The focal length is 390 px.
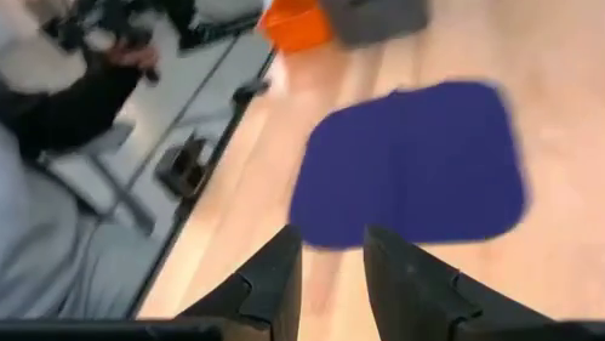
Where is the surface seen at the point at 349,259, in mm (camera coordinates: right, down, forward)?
(35, 66, 291)

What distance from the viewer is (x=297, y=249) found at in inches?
3.49

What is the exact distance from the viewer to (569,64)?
34.3cm

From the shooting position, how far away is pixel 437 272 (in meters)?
0.074

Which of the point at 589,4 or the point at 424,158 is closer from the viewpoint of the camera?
the point at 424,158

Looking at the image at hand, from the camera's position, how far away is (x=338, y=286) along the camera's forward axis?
0.278m

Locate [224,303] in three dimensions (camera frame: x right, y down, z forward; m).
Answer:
(-0.013, 0.022, 0.063)

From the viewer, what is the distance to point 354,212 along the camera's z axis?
32.2 centimetres

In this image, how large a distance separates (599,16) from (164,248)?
1.560ft

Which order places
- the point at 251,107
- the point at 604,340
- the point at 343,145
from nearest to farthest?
the point at 604,340, the point at 343,145, the point at 251,107

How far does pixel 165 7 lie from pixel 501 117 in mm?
661

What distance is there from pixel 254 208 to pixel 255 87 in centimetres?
23.2

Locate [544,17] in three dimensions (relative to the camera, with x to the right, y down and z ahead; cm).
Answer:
(24.8, -15.7, 40.5)

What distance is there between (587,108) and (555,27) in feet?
0.429

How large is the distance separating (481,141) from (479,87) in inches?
2.93

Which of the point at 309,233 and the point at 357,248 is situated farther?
the point at 309,233

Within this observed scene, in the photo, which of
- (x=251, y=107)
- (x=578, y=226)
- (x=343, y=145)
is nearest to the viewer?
(x=578, y=226)

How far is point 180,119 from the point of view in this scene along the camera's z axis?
2.457 meters

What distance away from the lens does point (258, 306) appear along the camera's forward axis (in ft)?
0.204

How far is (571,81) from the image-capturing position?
32.7cm

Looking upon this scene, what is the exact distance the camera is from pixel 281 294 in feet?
0.219

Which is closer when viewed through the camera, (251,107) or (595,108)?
(595,108)

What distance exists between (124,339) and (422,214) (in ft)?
0.917
